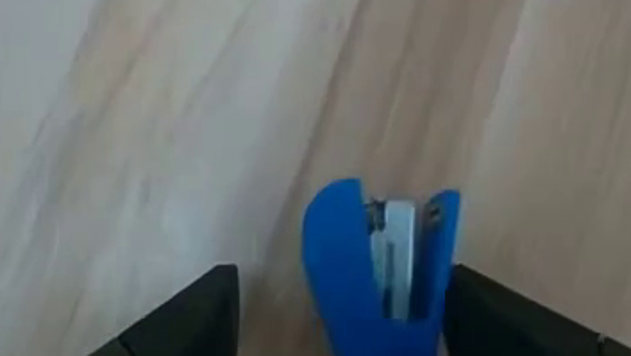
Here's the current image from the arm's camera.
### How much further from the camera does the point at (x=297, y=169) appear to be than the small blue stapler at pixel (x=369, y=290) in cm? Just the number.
2.1

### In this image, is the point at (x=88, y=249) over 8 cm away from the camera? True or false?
True.

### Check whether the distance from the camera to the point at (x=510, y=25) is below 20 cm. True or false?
True.

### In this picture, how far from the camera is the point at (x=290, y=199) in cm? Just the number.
11.9

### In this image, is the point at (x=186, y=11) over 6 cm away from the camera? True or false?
True.

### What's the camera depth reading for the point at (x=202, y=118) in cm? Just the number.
12.1

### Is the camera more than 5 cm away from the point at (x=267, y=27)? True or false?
True.

